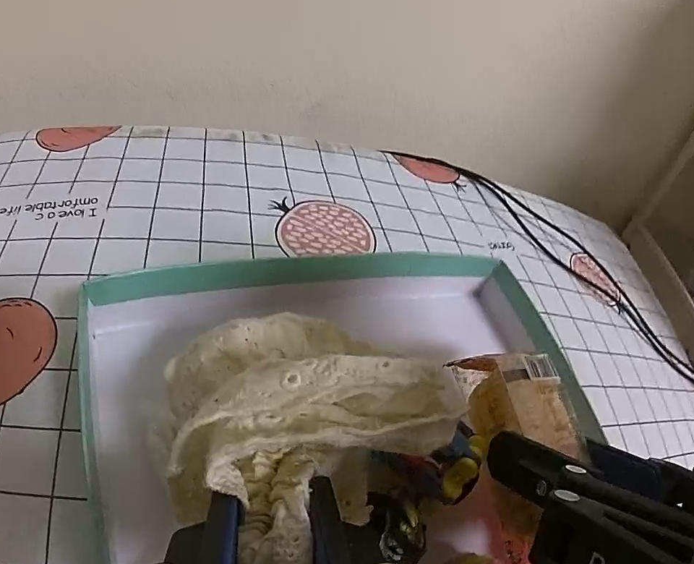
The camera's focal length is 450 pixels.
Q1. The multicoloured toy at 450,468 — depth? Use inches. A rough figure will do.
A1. 6 inches.

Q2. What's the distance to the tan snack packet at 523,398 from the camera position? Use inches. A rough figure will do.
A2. 7 inches.

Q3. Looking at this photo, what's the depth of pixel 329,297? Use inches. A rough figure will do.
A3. 9 inches.

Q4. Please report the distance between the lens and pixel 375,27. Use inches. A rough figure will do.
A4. 14 inches.

